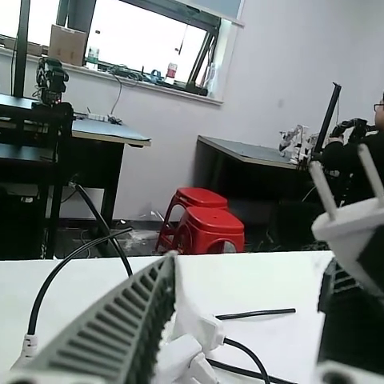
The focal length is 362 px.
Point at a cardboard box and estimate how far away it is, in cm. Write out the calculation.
Location: (70, 45)
Edge pixels: (65, 62), (70, 28)
Apparent size = √((70 − 65)² + (62 − 28)²) = 34 px
Physical size ≈ 11.3 cm
Depth = focal length × physical size / apparent size = 362 × 11.3 / 34 = 120.3 cm
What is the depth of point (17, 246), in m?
1.07
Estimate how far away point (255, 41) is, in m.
1.60
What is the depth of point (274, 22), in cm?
160.0
